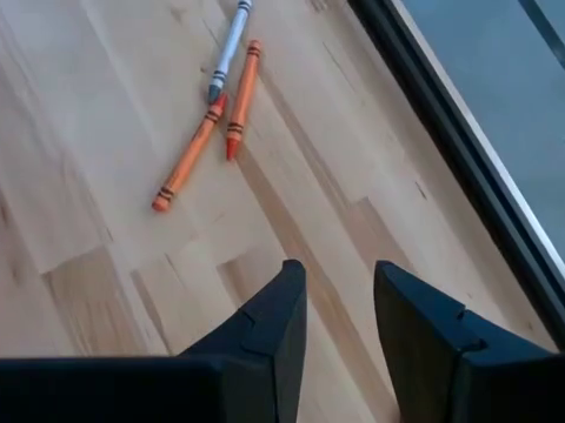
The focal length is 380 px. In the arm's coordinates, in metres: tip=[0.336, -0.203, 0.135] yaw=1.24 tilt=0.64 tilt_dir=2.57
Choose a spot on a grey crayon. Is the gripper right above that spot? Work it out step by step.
Grey crayon: at (238, 28)
Where the gripper would land: (289, 297)
Gap right in the picture ~ -0.041 m
Gap up in the picture ~ 0.190 m
Picture right, in the arm's axes = (cos(yaw), sin(yaw)) = (cos(1.24), sin(1.24)) = (0.325, 0.946)
Picture up, in the arm's axes = (-sin(yaw), cos(yaw)) = (-0.946, 0.325)
Move = gap right * picture right + gap up * picture up = -0.041 * (0.325, 0.946) + 0.190 * (-0.946, 0.325) = (-0.193, 0.023) m
Goal = tip + move = (0.336, -0.203) + (-0.193, 0.023) = (0.143, -0.180) m
Length of the move = sqrt((-0.193)**2 + 0.023**2) = 0.194 m
Lined up (within 0.02 m)? 0.194 >= 0.02, so no
